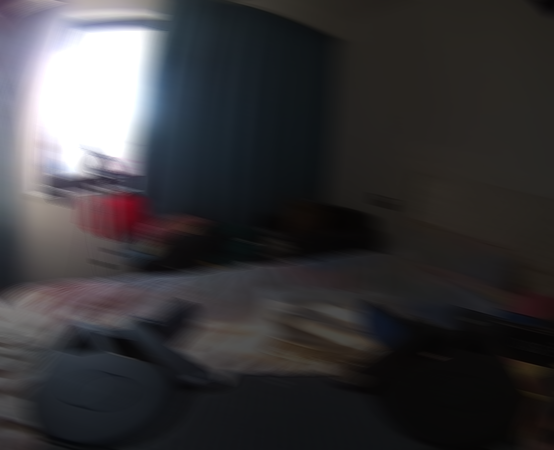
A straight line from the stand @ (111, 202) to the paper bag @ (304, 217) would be 50.4 in long.
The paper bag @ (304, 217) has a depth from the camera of 72.6 in.
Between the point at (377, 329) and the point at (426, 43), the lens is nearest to the point at (377, 329).
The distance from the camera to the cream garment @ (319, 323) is 20.5 in.
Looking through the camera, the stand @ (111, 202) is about 46.6 in away.
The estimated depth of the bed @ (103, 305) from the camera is 22.5 in.
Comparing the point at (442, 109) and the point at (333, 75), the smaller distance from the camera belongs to the point at (442, 109).
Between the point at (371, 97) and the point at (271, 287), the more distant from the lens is the point at (371, 97).
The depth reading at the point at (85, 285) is 24.3 in.
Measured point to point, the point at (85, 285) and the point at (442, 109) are 74.6 in apart.
